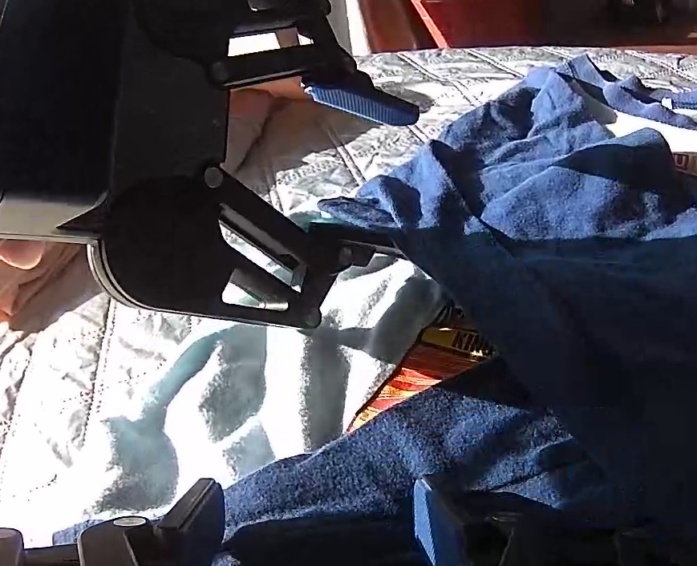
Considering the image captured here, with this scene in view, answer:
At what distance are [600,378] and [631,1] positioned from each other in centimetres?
99.9

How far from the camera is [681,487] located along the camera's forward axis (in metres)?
0.13

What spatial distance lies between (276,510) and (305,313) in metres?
0.08

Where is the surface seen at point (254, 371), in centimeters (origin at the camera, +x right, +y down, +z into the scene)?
(-3.5, 3.3, 22.3)

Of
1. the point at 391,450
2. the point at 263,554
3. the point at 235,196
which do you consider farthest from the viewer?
the point at 235,196

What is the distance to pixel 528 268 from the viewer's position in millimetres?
203

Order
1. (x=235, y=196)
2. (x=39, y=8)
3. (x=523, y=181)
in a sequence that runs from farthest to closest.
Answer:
(x=523, y=181), (x=235, y=196), (x=39, y=8)

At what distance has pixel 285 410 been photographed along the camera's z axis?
7.90 inches

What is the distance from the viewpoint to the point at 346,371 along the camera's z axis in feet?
0.70

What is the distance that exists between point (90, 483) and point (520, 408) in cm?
15.3

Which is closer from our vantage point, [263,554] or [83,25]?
[83,25]

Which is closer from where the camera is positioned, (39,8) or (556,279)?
(39,8)

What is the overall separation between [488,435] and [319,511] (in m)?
0.05

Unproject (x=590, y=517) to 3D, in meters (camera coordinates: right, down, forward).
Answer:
(0.063, 0.058, 0.136)

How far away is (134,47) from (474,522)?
16.7 centimetres

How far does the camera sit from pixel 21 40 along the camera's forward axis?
10.3 centimetres

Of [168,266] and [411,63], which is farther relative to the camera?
[411,63]

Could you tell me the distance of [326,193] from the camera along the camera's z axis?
34.0 centimetres

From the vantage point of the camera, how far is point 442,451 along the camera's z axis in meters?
0.17

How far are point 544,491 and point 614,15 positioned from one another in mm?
1057

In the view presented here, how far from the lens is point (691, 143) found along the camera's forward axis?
272 millimetres

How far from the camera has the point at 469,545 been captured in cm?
8.9

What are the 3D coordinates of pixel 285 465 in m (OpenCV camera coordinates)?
(-0.018, 0.054, 0.172)
